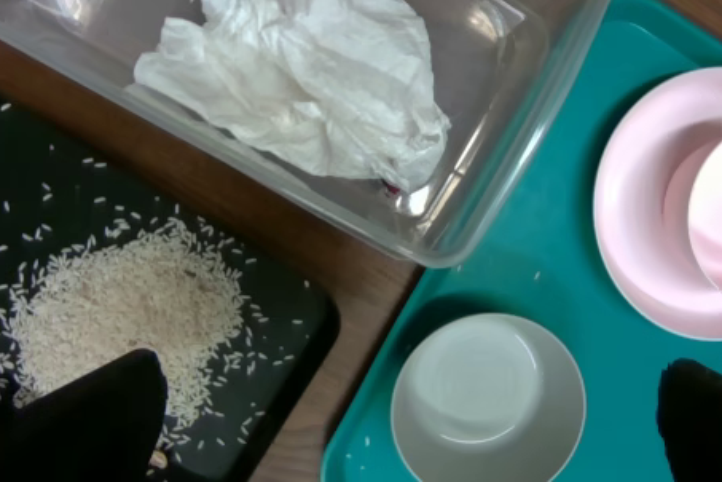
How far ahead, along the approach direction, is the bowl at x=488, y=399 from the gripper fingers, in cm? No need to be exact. 19 cm from the fingertips.
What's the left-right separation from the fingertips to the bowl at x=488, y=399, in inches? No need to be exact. Looks like 2 in to the right.
